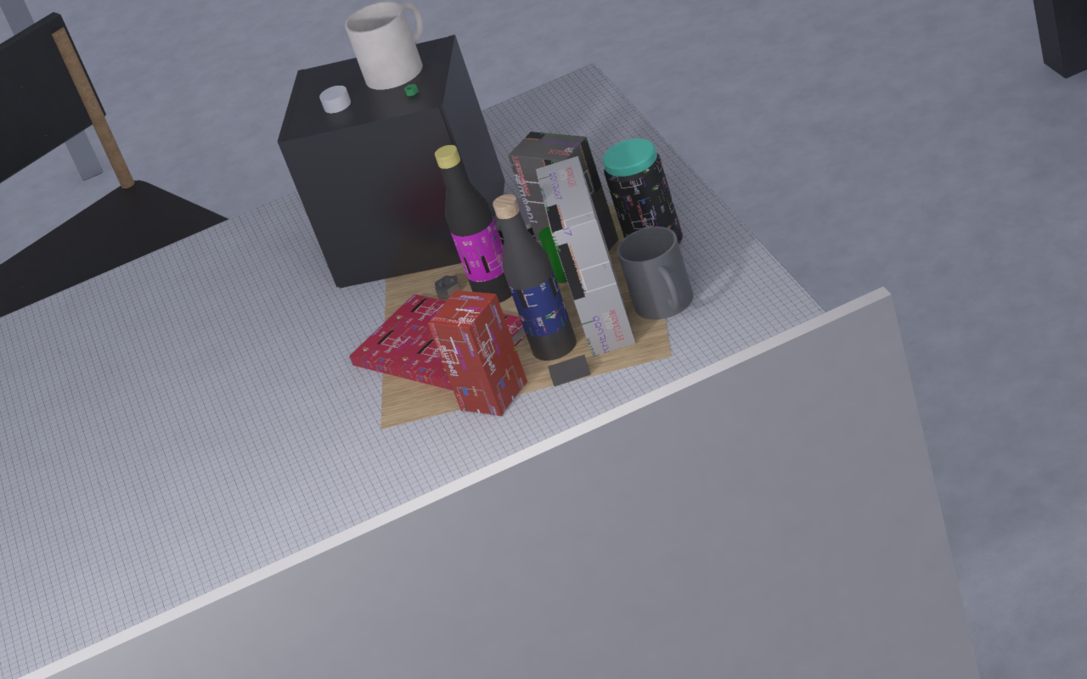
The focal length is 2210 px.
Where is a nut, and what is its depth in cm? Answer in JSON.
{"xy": [447, 286], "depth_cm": 305.4}
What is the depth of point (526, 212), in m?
3.092
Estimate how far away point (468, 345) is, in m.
2.725
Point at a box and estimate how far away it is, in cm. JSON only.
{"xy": [584, 256], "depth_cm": 274.5}
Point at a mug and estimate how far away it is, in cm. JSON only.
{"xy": [655, 272], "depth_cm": 281.4}
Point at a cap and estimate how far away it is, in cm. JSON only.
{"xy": [335, 99], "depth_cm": 301.1}
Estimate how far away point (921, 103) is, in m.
4.740
